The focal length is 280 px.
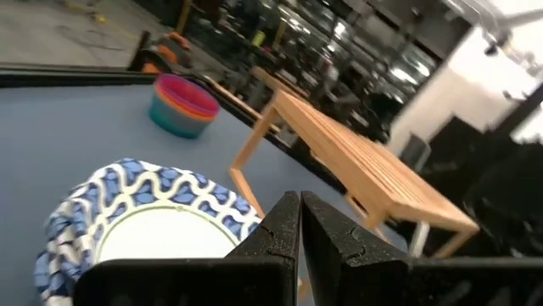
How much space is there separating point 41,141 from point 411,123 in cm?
388.1

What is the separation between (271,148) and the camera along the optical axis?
2.408 ft

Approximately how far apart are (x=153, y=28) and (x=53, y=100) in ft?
17.459

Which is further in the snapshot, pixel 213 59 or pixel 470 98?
pixel 213 59

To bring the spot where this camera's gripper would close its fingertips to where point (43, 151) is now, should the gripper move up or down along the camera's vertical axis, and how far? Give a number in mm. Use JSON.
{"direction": "up", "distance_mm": 24}

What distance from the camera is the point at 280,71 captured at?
219.6 centimetres

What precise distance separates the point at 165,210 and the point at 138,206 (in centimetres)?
2.8

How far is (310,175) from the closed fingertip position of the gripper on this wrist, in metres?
0.643

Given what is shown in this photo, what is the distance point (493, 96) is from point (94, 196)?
411.7cm

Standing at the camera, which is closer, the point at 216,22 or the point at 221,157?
the point at 221,157

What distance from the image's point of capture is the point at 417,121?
3.545 metres

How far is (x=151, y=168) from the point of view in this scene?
0.256 meters

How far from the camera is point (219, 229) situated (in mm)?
288

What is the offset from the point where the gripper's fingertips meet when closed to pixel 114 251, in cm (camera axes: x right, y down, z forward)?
(-13.5, 5.5, 10.4)

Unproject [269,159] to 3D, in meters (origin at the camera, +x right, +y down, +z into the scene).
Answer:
(-0.011, 0.008, 0.658)

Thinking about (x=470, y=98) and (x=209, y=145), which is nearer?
(x=209, y=145)

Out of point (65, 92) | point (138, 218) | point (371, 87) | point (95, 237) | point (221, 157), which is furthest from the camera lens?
point (371, 87)

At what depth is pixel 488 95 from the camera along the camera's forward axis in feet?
10.582

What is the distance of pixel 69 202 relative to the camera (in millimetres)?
181

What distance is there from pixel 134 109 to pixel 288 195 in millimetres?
457

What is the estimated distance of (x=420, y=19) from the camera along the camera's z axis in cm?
332.6

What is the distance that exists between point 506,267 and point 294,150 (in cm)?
75.2

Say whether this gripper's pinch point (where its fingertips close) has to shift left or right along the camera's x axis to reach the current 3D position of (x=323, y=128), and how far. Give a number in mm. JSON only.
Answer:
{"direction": "right", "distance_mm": 57}

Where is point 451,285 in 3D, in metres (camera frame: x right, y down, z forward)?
(0.023, 0.017, 0.036)

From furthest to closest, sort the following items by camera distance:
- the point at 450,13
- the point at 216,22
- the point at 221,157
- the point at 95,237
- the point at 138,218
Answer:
1. the point at 216,22
2. the point at 450,13
3. the point at 221,157
4. the point at 138,218
5. the point at 95,237

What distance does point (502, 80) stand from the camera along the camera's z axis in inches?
123.70

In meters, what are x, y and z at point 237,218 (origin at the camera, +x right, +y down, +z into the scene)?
(-0.038, 0.067, 0.292)
